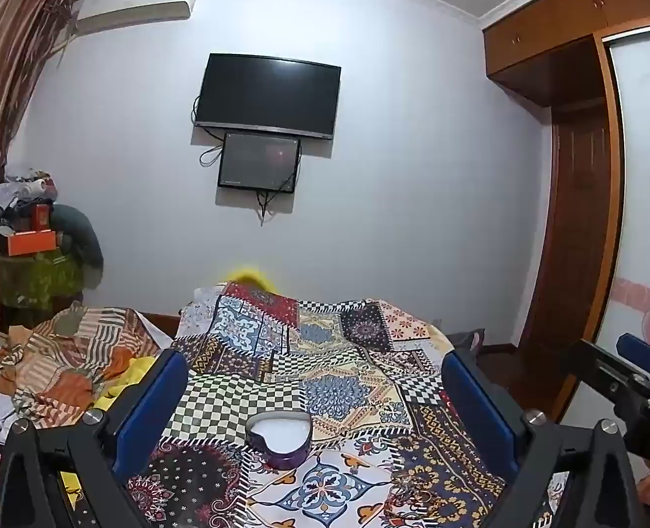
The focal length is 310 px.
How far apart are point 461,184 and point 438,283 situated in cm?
64.6

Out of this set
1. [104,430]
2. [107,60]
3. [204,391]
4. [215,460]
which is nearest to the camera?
[104,430]

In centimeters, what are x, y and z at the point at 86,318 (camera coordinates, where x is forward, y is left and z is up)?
(87.5, 89.7, -20.5)

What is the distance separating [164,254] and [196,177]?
0.458 meters

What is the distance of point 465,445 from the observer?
0.357 metres

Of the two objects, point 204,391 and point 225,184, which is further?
point 225,184

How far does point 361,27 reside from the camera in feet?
4.661

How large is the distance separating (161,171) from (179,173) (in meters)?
0.108

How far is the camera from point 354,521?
0.223 meters

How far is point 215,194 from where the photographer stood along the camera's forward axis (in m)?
1.501

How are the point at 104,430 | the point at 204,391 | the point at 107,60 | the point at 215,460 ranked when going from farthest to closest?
the point at 107,60 → the point at 204,391 → the point at 215,460 → the point at 104,430

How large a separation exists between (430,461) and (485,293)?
6.271ft

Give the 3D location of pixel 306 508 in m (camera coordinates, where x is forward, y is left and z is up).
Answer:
(0.247, 0.017, -0.261)

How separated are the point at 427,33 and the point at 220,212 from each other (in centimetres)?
174.4

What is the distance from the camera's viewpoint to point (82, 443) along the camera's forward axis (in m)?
0.050

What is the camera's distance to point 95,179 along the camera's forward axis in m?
1.325

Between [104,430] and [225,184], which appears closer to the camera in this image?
[104,430]

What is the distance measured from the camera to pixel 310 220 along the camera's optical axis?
1.622 meters

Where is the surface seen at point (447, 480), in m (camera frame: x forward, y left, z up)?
(0.275, -0.150, -0.259)

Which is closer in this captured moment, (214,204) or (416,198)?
(214,204)

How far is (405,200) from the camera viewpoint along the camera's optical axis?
169.0 cm

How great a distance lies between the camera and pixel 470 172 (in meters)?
1.731

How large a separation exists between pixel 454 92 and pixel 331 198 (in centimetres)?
109.7
